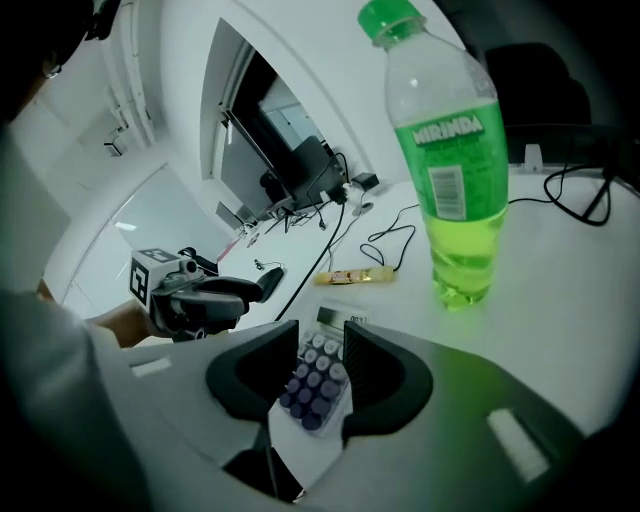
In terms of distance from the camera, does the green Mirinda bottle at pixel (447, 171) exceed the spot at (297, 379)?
no
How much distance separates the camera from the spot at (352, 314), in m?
0.203m
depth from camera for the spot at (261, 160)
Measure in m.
0.450m
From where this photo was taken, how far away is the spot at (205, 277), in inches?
8.7in
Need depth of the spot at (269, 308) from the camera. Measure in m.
0.331m
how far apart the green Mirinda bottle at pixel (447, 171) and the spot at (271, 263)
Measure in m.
0.522m
